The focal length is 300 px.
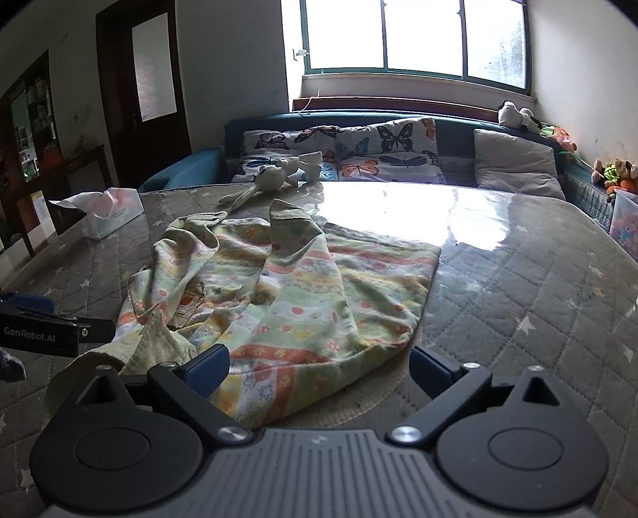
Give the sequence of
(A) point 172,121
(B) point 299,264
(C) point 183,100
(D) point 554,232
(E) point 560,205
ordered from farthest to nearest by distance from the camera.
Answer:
1. (A) point 172,121
2. (C) point 183,100
3. (E) point 560,205
4. (D) point 554,232
5. (B) point 299,264

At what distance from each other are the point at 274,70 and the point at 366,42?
99.9 centimetres

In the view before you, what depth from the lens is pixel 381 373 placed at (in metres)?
0.206

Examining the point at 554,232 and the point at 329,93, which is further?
the point at 329,93

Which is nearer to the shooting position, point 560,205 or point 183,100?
point 560,205

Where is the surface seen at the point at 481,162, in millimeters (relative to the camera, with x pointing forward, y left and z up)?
(1488, -966, 677)

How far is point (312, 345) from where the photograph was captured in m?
0.201

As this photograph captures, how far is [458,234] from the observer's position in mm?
371

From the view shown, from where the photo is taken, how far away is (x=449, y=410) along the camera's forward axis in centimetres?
6.1

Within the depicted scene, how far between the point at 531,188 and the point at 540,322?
1543mm

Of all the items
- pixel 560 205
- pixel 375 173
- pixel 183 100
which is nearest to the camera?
pixel 560 205

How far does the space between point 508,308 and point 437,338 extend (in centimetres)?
9.1

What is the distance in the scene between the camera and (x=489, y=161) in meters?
1.457

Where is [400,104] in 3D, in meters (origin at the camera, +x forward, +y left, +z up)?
(1.740, -0.556, 1.183)

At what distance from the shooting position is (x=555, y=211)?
1.444 feet

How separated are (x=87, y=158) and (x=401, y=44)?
9.284 ft

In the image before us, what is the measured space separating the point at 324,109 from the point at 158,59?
162.1cm

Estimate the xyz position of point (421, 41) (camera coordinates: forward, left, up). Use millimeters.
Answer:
(1809, -866, 1984)

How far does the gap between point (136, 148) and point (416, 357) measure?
9.383 feet

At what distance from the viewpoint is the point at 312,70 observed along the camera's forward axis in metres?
2.077

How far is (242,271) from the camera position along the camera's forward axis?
32.6cm

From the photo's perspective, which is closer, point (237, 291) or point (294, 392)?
point (294, 392)

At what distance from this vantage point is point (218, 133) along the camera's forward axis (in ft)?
5.961
